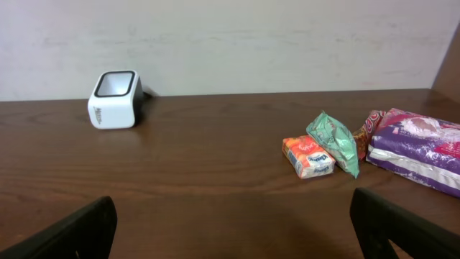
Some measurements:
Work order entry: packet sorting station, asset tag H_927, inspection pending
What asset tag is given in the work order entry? The asset tag is H_927.
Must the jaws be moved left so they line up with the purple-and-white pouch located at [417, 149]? no
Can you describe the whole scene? A dark brown wooden surface stretches back to a pale wall. A white block-shaped object with a dark top sits alone on the left, while orange, green, reddish-brown and purple packets are grouped on the right. Two dark gripper fingers reach in from the lower corners.
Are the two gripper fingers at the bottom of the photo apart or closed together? Apart
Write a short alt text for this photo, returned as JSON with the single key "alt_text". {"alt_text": "A white block-shaped object and several colourful packets on a dark brown wooden surface, with dark gripper fingers at the lower edges."}
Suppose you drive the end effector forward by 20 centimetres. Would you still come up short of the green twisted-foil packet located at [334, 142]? yes
